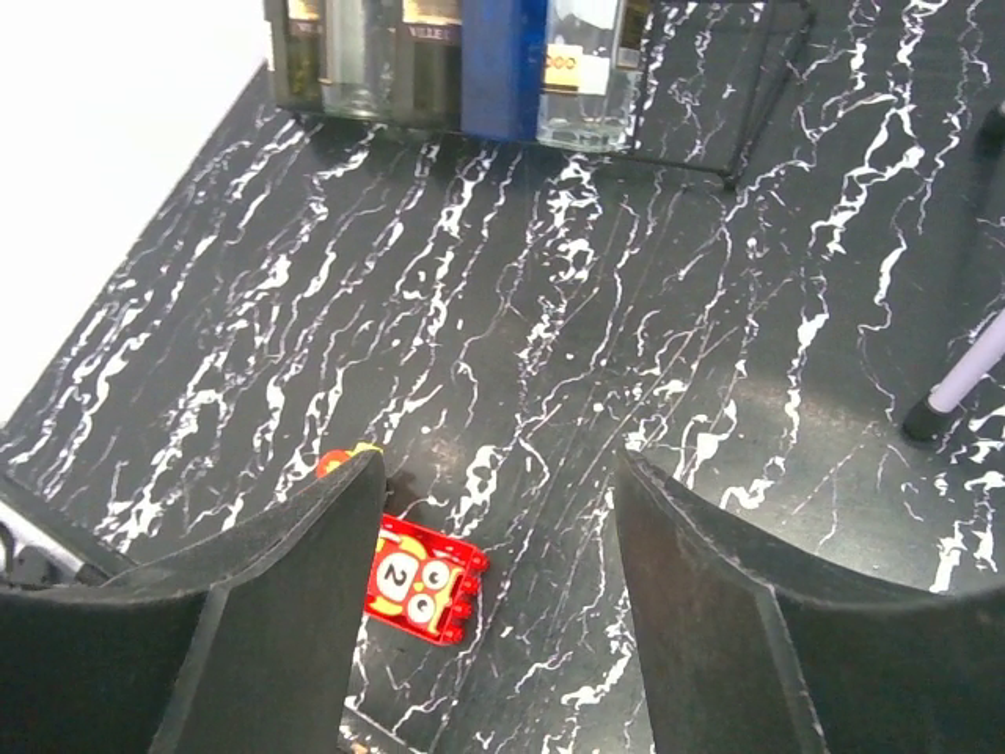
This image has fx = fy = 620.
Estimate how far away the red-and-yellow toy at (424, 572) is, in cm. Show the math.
True span ~ 6.5 cm
Opposite edges: (404, 631), (438, 533)
Span in the image = sqrt((438 - 404)**2 + (631 - 533)**2) = 104 px
Distance from the camera = focal length * true span / span in the image = 620 * 6.5 / 104 = 38.8 cm
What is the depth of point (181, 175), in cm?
74.3
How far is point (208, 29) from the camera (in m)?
0.77
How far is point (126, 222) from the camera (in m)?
0.73
